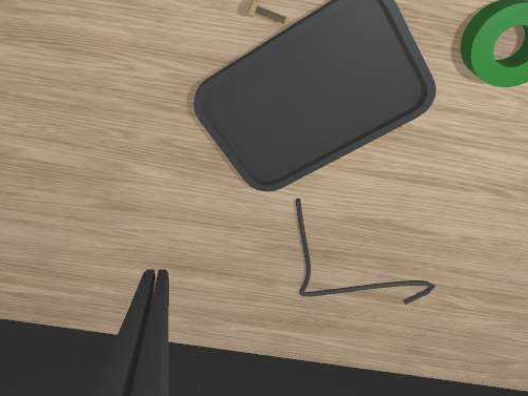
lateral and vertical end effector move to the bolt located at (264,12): 4.6 cm right, then 1.9 cm up
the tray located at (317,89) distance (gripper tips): 27.8 cm
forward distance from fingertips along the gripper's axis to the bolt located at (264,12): 25.3 cm
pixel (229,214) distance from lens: 44.3 cm
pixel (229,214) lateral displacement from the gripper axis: 2.1 cm right
